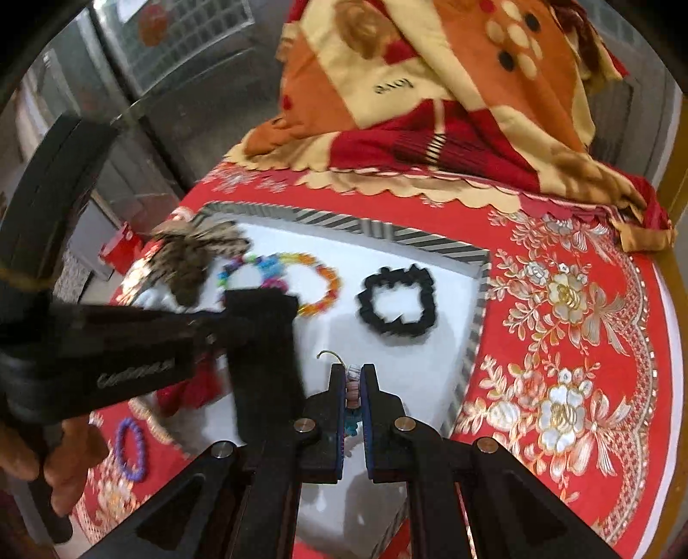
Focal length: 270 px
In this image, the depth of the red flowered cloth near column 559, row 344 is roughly 16 centimetres.
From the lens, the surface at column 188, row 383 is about 18 centimetres away.
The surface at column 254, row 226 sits 29 centimetres from the camera.
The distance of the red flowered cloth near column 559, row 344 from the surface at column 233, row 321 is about 24 centimetres.
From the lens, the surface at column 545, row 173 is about 22 centimetres away.
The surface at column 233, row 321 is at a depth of 15 centimetres.
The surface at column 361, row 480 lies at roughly 15 centimetres from the camera.
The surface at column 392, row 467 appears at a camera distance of 7 centimetres.
